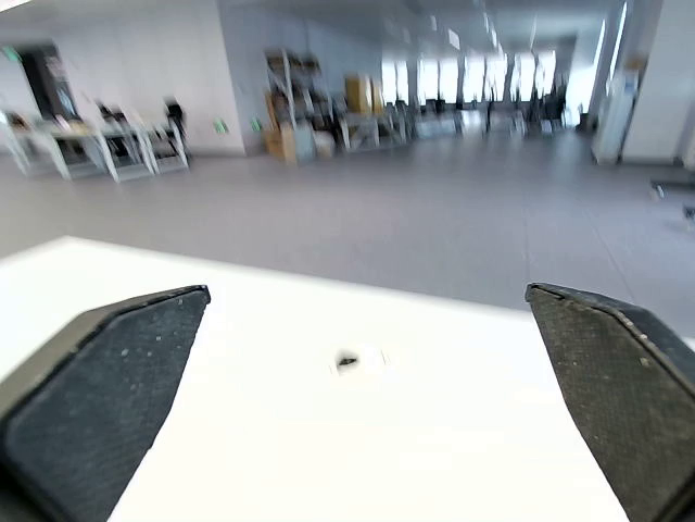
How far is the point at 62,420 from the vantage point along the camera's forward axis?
55mm

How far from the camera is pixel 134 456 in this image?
69 millimetres

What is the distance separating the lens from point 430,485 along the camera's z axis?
0.856ft

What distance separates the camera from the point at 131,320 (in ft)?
0.223

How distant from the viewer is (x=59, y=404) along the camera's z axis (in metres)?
0.054

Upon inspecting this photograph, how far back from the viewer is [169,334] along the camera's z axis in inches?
3.20

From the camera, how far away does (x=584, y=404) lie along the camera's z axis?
0.074 metres

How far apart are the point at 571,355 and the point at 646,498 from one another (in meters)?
0.029

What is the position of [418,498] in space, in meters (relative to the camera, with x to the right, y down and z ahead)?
(0.045, 0.170, 0.253)

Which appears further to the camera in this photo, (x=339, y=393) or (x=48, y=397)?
(x=339, y=393)

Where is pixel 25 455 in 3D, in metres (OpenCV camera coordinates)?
(-0.052, 0.028, 0.050)

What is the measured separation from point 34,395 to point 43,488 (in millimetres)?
16

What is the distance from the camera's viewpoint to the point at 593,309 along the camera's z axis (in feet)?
0.231

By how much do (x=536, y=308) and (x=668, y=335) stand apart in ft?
0.109

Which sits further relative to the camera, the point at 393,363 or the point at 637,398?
the point at 393,363

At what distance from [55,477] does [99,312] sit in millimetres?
29

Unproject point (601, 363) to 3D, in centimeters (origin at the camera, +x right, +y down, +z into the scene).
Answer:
(5.0, 1.8, 6.8)

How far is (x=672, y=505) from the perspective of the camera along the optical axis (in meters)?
0.055

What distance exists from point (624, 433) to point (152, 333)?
0.327 ft

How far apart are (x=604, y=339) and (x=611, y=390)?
1.0cm
